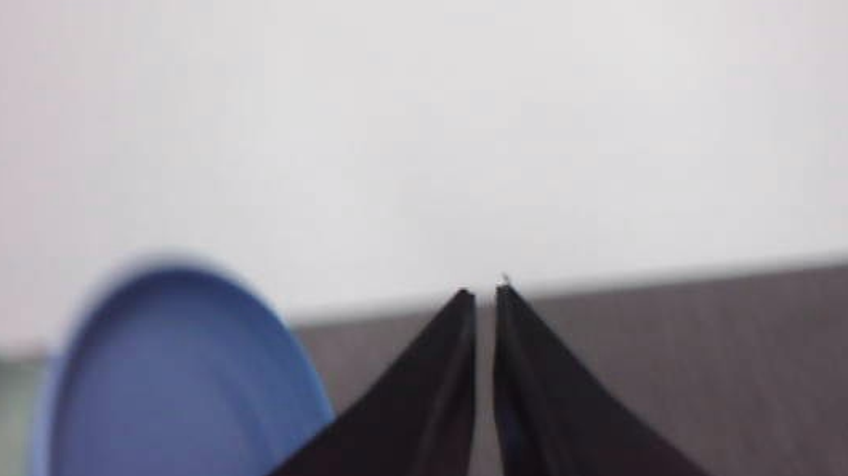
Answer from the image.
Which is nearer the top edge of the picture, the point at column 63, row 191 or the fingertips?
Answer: the point at column 63, row 191
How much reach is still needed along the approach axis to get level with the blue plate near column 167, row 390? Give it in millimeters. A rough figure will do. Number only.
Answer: 175
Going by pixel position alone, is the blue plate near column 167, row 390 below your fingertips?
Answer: yes
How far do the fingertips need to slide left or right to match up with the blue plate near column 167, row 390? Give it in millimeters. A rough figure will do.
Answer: 150 left
